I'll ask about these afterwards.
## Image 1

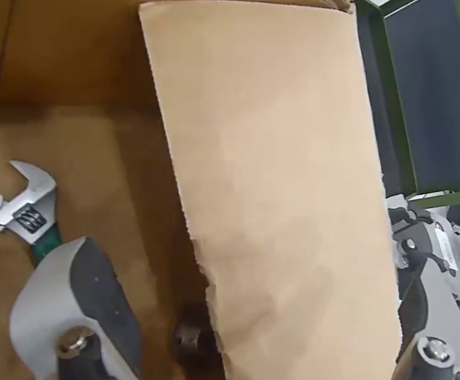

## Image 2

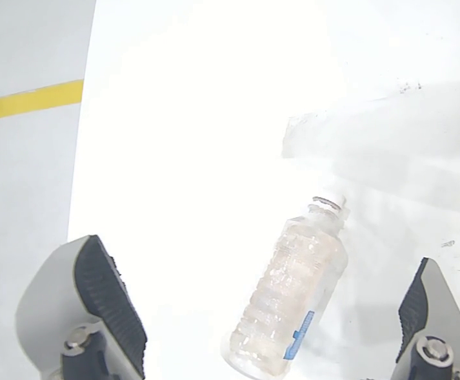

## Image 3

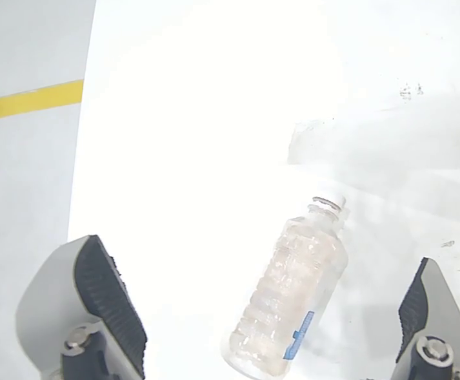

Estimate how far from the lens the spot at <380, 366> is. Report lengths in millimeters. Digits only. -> 257
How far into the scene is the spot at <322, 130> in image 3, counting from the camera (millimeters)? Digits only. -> 346
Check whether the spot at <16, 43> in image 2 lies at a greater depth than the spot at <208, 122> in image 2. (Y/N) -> Y
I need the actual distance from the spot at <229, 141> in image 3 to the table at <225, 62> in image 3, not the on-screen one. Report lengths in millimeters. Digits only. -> 104
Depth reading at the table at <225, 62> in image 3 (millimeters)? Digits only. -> 408
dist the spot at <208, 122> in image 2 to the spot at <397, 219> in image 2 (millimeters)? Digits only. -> 240
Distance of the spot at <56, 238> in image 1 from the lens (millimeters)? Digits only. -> 205
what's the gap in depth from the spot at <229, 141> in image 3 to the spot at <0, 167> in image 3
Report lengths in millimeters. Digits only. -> 934
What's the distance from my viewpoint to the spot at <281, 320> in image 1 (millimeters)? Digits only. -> 148
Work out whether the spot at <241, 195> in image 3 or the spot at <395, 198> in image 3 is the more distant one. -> spot at <241, 195> in image 3
